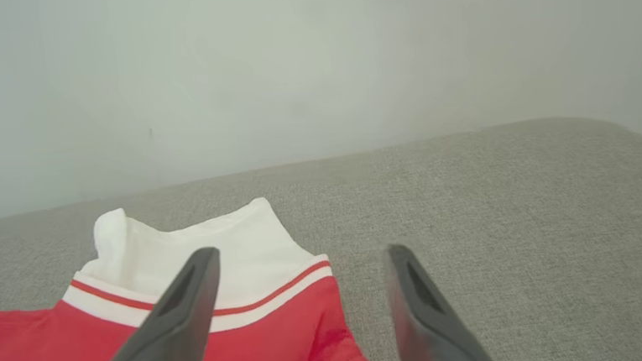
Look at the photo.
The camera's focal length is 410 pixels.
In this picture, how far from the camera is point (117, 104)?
49.1 centimetres
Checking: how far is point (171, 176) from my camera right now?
53.5 centimetres
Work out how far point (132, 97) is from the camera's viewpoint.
48.9 centimetres
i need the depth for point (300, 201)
30.8 centimetres
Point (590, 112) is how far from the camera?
53.5 centimetres
